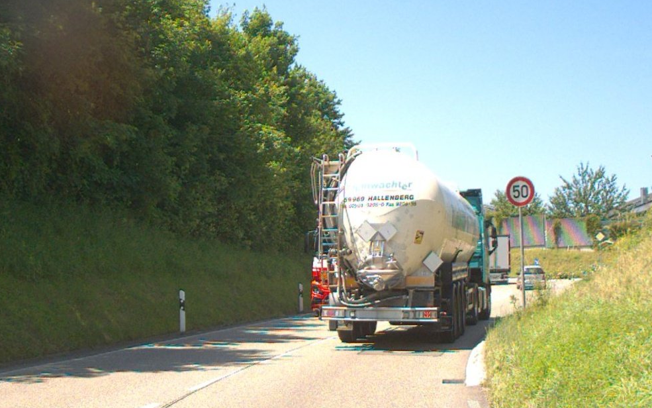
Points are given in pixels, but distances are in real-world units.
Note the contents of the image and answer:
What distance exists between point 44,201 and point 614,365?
22281 mm

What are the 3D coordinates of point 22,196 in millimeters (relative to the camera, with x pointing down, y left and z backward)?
(-199, 8139, -28235)

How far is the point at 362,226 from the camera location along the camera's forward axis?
20.4m

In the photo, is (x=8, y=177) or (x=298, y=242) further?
(x=298, y=242)

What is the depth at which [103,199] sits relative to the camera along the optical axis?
3237cm

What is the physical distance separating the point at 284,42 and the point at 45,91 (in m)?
26.7

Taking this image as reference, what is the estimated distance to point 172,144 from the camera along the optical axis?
40737 millimetres

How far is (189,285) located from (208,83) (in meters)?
9.35

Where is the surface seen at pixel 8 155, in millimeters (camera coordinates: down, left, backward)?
(-1214, 8231, -27329)

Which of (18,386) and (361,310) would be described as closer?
(18,386)

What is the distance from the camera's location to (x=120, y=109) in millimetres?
34314

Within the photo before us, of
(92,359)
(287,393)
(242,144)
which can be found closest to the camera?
(287,393)

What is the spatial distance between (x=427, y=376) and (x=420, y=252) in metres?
5.34

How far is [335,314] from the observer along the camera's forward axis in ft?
67.1

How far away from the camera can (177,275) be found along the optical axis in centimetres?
3269

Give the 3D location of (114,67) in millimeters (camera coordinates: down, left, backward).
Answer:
(-3659, 5981, -30059)

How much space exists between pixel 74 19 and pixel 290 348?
940 cm

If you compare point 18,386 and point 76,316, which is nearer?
point 18,386

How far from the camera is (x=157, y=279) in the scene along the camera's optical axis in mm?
30468

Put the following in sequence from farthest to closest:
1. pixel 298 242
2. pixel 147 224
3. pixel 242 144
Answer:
pixel 298 242 > pixel 242 144 > pixel 147 224

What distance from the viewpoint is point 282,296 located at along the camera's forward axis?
42.4 metres

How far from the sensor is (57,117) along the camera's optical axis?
1194 inches

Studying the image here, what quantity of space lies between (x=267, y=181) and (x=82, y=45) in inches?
813
